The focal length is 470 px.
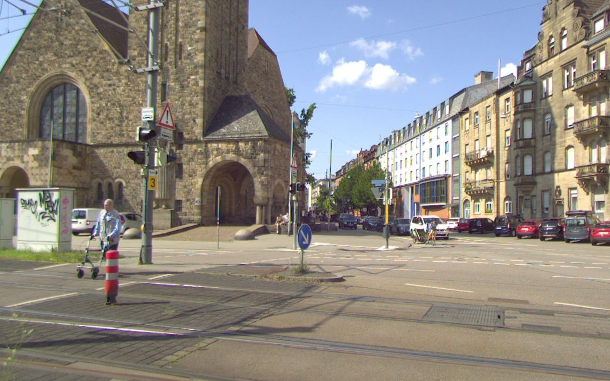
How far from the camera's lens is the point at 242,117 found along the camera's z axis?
3629 cm

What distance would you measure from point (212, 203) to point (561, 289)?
31.5 m

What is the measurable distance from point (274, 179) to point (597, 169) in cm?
2526

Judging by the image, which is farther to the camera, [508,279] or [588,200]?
[588,200]

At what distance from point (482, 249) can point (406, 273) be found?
11408 millimetres

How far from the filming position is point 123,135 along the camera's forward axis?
38628 mm

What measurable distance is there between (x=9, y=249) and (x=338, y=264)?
1064 cm

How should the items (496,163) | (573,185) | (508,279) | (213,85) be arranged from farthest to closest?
(496,163) > (573,185) > (213,85) > (508,279)

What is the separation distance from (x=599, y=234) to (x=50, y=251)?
2897 centimetres

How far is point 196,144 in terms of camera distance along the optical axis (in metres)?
36.1

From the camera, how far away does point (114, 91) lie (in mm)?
39091

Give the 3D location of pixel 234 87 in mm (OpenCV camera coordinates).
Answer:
(-5994, -8510, 41091)

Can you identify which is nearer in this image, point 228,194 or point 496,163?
point 228,194

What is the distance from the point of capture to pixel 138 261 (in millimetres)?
13265

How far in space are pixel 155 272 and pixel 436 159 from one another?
6849 centimetres

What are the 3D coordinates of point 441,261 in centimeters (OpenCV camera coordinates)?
(437, 218, 1490)

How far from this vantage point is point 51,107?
42412mm

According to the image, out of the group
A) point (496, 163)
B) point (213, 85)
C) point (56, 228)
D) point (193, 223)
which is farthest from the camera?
point (496, 163)

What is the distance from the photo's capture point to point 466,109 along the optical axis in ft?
207

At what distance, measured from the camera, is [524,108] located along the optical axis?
47.1 metres

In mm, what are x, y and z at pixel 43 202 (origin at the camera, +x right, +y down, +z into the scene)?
(-8584, 388, 16195)

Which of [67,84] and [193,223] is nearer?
[193,223]

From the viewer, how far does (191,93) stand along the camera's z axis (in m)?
36.6
